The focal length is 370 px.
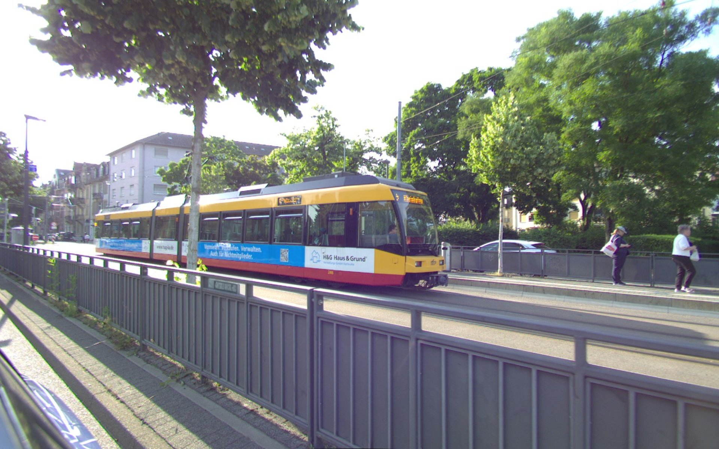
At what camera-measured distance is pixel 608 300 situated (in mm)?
8693

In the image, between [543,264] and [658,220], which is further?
[658,220]

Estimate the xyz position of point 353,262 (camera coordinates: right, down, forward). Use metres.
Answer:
(0.00, 1.05, 10.29)

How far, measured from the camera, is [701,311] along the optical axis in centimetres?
765

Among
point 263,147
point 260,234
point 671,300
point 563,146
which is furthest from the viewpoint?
point 263,147

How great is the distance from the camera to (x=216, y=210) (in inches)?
610

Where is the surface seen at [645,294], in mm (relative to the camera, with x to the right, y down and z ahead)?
(6516, 1550, 8362)

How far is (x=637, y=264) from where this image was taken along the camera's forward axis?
10.6 meters

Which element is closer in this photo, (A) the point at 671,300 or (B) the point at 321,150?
(A) the point at 671,300

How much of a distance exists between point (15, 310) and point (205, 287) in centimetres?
498

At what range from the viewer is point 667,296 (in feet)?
26.4

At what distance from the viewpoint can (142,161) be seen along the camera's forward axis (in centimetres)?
5881

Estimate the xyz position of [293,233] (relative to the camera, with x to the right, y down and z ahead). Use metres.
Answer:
(-2.04, 0.34, 12.47)

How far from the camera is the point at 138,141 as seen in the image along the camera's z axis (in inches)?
2308

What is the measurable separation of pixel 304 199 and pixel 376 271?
140 inches

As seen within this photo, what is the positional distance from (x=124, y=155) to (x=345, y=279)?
221 ft

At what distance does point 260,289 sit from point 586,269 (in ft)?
34.6

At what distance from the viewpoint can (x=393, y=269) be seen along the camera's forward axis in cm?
967

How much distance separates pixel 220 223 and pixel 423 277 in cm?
885

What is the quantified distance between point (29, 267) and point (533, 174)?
46.3 feet

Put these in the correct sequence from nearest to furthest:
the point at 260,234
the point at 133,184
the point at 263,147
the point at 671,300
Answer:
the point at 671,300 → the point at 260,234 → the point at 133,184 → the point at 263,147

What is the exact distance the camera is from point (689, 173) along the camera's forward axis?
17.0 m

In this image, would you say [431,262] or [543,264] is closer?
[431,262]
